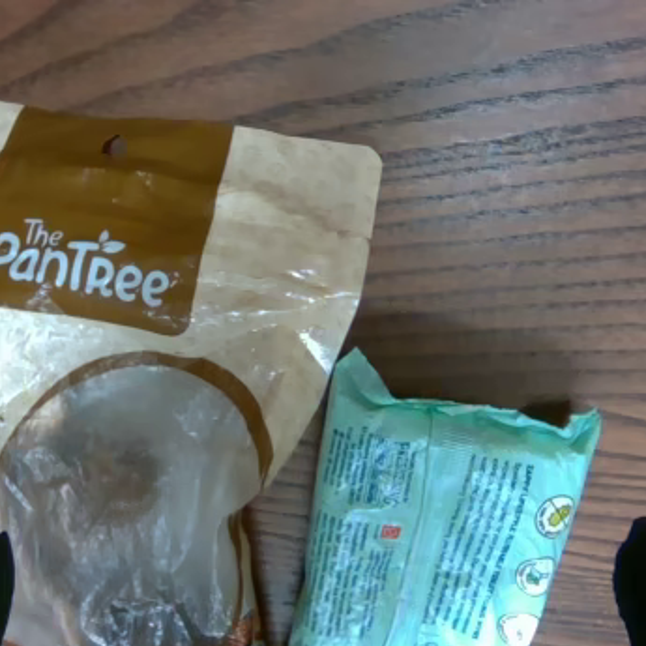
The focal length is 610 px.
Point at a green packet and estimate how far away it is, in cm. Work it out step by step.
Pixel: (448, 476)
Opposite edges: (313, 508), (554, 570)
Apparent span = √((554 − 313)² + (570 − 508)²) = 249 px
Physical span ≈ 7.0 cm
Distance from the camera = focal length × physical span / apparent span = 610 × 7.0 / 249 = 17.1 cm
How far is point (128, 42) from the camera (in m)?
0.18
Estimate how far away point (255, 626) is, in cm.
19.6
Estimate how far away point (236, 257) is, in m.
0.17
